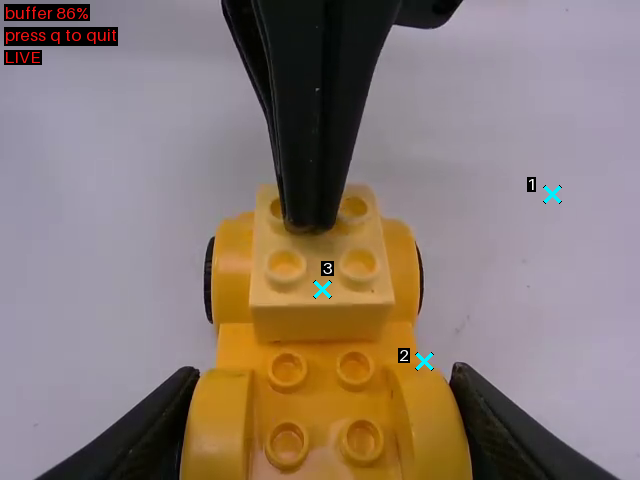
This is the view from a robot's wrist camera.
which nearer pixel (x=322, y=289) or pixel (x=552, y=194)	pixel (x=322, y=289)
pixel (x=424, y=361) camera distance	12cm
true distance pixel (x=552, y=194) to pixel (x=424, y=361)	11cm
